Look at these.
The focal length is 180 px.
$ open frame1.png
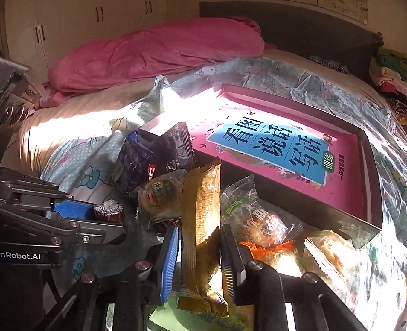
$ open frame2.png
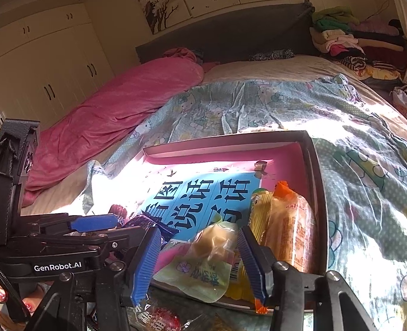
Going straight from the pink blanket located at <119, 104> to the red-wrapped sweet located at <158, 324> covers 749mm.
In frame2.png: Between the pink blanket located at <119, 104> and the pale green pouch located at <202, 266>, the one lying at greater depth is the pink blanket.
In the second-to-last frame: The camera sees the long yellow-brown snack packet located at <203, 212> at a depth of 109mm.
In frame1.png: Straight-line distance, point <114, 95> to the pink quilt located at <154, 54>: 241mm.
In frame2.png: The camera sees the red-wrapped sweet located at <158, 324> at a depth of 95mm.
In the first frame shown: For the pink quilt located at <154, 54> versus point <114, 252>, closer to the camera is point <114, 252>.
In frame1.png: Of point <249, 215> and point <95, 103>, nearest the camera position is point <249, 215>.
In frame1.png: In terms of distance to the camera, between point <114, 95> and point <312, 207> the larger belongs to point <114, 95>.
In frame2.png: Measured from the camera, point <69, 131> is 575mm away.
